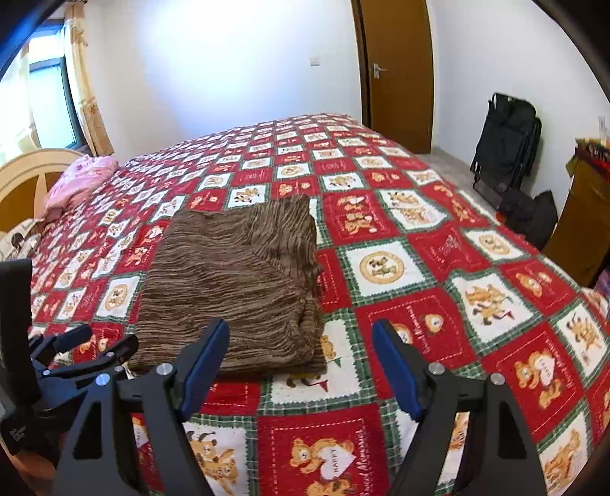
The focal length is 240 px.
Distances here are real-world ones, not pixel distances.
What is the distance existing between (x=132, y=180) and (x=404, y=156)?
41.71 inches

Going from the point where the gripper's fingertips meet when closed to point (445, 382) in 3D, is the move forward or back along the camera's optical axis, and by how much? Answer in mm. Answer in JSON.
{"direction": "back", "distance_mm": 67}

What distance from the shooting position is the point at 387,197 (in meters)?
0.387

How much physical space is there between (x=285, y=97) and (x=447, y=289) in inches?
90.87

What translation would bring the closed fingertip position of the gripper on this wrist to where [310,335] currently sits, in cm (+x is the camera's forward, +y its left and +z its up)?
(5.7, -0.9, -2.5)

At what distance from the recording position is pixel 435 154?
7.239ft

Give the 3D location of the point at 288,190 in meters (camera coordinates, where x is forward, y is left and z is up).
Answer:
(0.455, 0.020, 0.141)

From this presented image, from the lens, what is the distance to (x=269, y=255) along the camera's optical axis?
0.259 metres

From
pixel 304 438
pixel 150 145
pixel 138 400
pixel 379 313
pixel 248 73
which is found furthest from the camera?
pixel 150 145

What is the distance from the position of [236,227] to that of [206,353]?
0.256 meters

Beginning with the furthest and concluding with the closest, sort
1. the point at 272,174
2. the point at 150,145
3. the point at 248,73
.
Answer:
the point at 150,145, the point at 248,73, the point at 272,174

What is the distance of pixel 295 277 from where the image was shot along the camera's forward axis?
0.234 metres

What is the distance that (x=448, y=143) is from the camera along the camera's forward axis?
77.60 inches

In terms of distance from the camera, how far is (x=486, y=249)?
9.30 inches

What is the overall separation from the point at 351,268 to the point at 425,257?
0.093m

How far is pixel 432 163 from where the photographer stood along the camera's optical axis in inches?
80.09

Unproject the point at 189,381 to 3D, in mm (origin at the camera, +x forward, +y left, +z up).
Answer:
(69, 39, -43)

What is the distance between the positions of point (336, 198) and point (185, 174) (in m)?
0.525

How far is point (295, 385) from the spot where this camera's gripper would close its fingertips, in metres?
0.083

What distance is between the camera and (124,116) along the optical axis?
5.130 feet

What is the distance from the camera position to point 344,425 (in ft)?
0.469

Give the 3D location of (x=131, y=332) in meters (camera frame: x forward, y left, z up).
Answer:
(0.235, 0.214, -0.091)

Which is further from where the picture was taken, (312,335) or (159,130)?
(159,130)

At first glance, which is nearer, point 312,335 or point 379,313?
point 312,335

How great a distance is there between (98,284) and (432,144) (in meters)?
3.191

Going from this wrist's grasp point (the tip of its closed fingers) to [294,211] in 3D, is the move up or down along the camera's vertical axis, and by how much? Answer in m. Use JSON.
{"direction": "up", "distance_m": 0.103}

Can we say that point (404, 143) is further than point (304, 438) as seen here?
Yes
